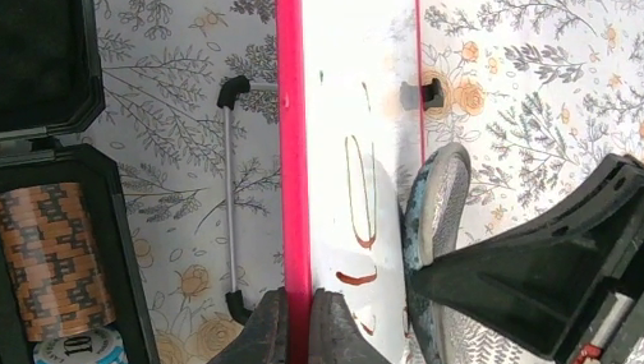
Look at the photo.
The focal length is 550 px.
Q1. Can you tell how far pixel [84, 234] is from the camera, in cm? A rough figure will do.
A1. approximately 25 centimetres

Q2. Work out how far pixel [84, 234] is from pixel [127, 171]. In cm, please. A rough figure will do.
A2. approximately 8 centimetres

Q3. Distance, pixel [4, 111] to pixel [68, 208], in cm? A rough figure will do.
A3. approximately 5 centimetres

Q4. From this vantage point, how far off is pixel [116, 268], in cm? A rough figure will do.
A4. approximately 26 centimetres

